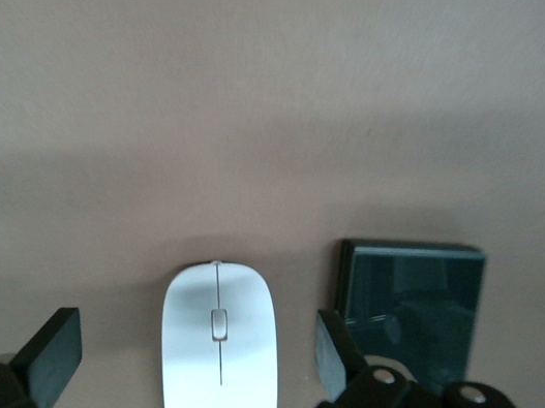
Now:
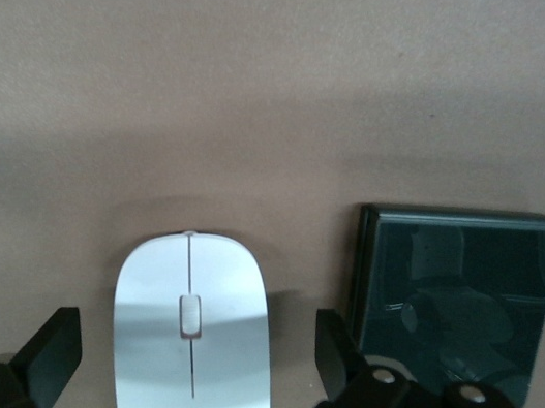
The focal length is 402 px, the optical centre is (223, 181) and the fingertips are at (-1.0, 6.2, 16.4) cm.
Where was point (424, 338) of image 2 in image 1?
[409, 348]
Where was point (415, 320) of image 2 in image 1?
[399, 331]
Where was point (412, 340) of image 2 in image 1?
[397, 350]
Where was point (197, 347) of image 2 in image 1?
[224, 348]
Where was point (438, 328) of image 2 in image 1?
[424, 340]
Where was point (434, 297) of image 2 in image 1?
[418, 310]
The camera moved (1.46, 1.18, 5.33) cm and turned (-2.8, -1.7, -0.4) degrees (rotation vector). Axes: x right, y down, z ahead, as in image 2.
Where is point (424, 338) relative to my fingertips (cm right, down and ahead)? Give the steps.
Same point in image 1: (409, 348)
Lens distortion: small
Corrected for the turn = (409, 348) rotated by (2.8, 1.7, 0.4) degrees = (419, 329)
Parallax in y = 329 − 338 = -9 px, too small to triangulate
Depth ≈ 15.5 cm
Right of the camera = (x − centre x) × depth ÷ focal length = (424 − 223) × 15.5 ÷ 402 = 7.8 cm
Down from the camera = (y − centre y) × depth ÷ focal length = (338 − 181) × 15.5 ÷ 402 = 6.1 cm
Offset = (right, down, depth) − fingertips = (7.8, 6.1, 15.5) − (-1.0, 6.2, 16.4) = (8.8, -0.1, -0.9) cm
Between the fingers? no
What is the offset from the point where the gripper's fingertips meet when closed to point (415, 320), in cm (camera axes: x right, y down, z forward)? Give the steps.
Same point in image 1: (399, 331)
Lens distortion: small
Corrected for the turn = (399, 331) rotated by (2.8, 1.7, 0.4) degrees = (409, 312)
Parallax in y = 312 − 320 = -8 px, too small to triangulate
Depth ≈ 15.4 cm
Right of the camera = (x − centre x) × depth ÷ focal length = (415 − 223) × 15.4 ÷ 402 = 7.4 cm
Down from the camera = (y − centre y) × depth ÷ focal length = (320 − 181) × 15.4 ÷ 402 = 5.3 cm
Offset = (right, down, depth) − fingertips = (7.4, 5.3, 15.4) − (-1.0, 6.2, 16.4) = (8.4, -0.9, -1.0) cm
Between the fingers? no
